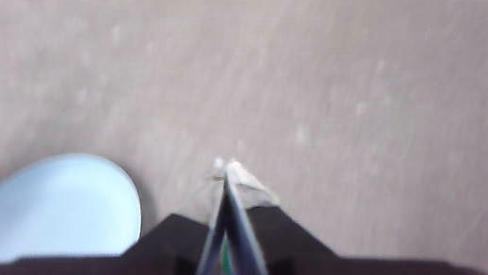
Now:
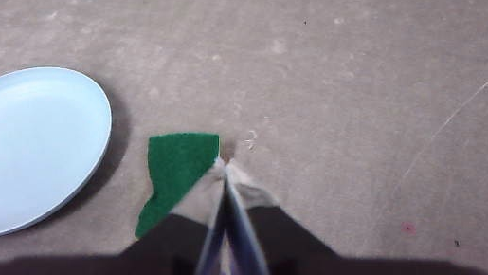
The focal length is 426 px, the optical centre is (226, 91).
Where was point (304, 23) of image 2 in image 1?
[328, 107]
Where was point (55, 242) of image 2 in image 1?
out of view
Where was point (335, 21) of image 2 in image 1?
[358, 105]
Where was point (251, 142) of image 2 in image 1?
hidden
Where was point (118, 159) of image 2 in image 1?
hidden
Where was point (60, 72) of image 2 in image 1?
[91, 160]
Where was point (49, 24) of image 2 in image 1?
[80, 101]
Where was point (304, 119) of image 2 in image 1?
[330, 217]
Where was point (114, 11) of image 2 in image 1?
[141, 89]
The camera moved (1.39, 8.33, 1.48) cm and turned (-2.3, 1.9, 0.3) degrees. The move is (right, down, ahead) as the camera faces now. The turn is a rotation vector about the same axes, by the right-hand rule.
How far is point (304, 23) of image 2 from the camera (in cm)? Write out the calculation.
In image 1: (328, 107)
Lens distortion: small
Corrected for the turn = (328, 107) rotated by (2.3, -1.9, -0.3) degrees = (313, 89)
Parallax in y = 89 - 23 = 66 px
Pixels from centre = 89 - 91 = -2 px
Depth = (focal length * move down - pixels from centre * move ahead) / parallax = (426 * 8.33 - (-2) * 1.48) / 66 = (3548.58 - (-2.96)) / 66 = 3551.54 / 66 = 53.8 cm
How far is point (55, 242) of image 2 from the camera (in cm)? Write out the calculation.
In image 1: out of view, so can't triangulate
Depth by eye: about 37.9 cm
